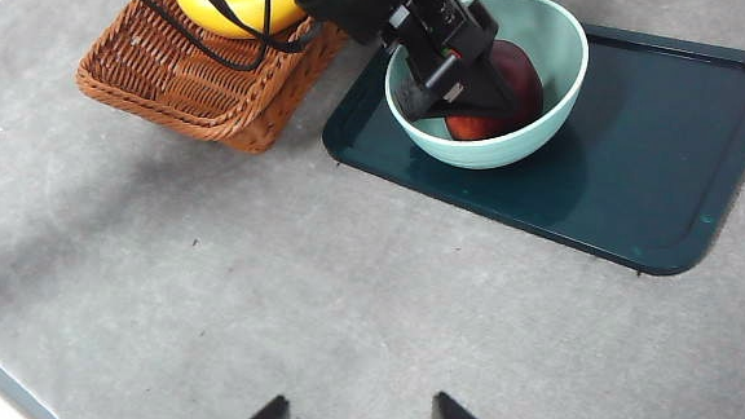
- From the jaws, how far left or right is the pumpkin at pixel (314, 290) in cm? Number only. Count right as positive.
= Not in this picture.
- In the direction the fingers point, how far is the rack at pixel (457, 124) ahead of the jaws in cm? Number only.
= Not in view.
